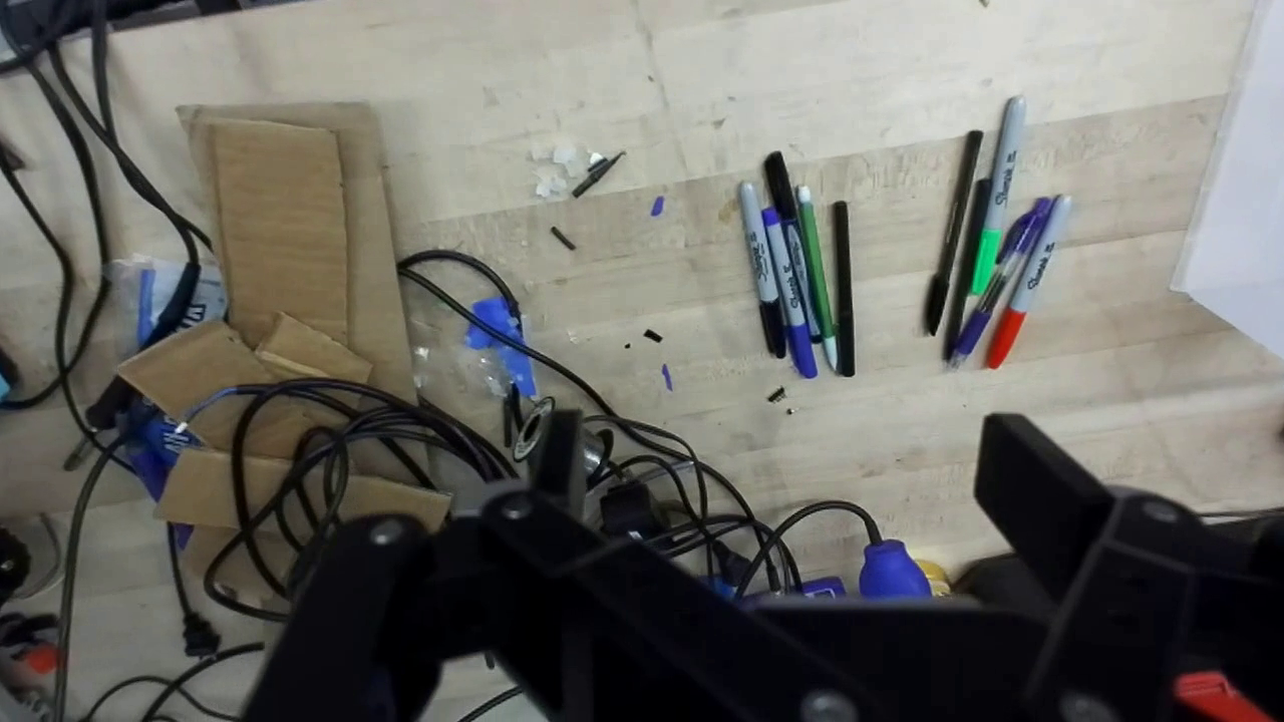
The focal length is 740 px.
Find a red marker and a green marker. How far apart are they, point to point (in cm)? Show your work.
Red marker: pixel (1040, 257), depth ≈ 51.7 cm
Green marker: pixel (805, 192), depth ≈ 48.6 cm
Offset across the image ≈ 17.7 cm
Depth offset = 51.7 − 48.6 = 3.1 cm
Distance = √(offset across the image² + depth offset²) = √(17.7² + 3.1²) = 18.0 cm
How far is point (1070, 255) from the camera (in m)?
0.528
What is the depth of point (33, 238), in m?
0.469
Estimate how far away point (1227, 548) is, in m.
0.114
